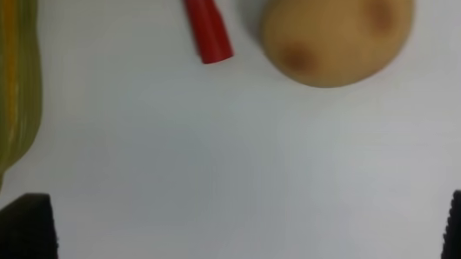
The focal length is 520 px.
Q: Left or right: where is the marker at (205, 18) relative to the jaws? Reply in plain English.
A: The marker at (205, 18) is positioned to the gripper's left.
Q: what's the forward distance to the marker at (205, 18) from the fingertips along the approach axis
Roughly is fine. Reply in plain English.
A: To be level with the marker at (205, 18), the gripper must still advance 16 cm.
